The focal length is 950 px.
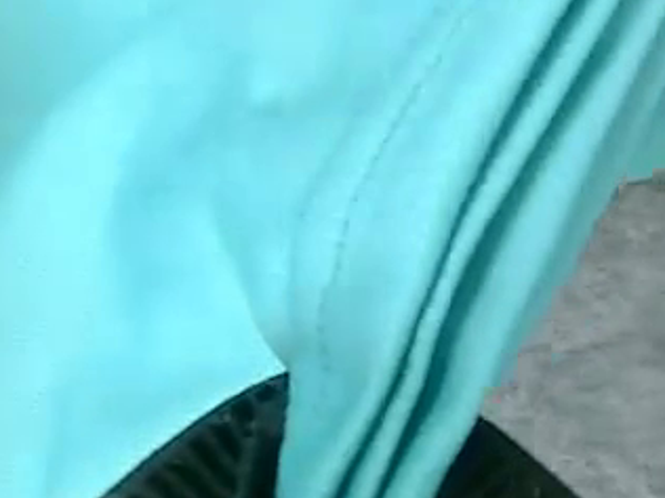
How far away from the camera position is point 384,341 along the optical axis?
111 millimetres

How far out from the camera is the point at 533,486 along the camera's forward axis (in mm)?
107

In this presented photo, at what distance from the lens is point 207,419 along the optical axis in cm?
11.8

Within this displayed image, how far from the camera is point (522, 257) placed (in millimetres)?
112

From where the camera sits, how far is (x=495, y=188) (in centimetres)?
10.9

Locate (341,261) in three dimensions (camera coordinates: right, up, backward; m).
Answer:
(0.001, -0.002, -0.114)

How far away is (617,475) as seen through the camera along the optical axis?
0.226 m

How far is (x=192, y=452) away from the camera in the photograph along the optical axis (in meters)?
0.112

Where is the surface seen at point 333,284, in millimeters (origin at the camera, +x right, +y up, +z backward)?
(0, -4, -115)

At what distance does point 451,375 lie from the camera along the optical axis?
114 millimetres

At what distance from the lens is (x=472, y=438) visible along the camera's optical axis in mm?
118
